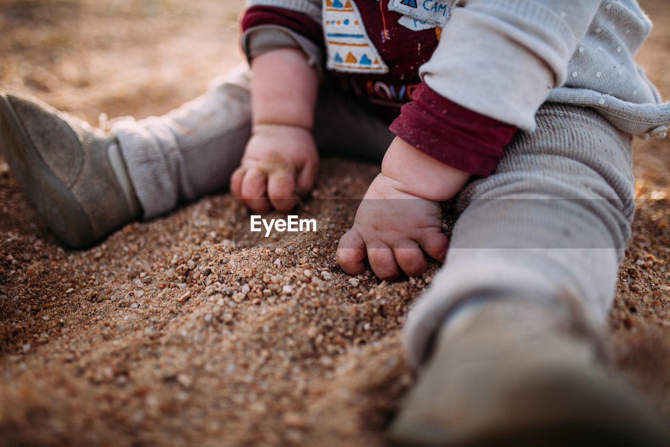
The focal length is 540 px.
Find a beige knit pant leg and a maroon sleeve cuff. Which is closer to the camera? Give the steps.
Beige knit pant leg: at (224, 137), depth ≈ 52.9 cm
Maroon sleeve cuff: at (452, 132), depth ≈ 33.3 cm
Compare the depths: 33.3 < 52.9
Closer: maroon sleeve cuff
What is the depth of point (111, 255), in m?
0.46
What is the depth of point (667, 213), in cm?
52.7
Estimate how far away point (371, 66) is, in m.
0.44
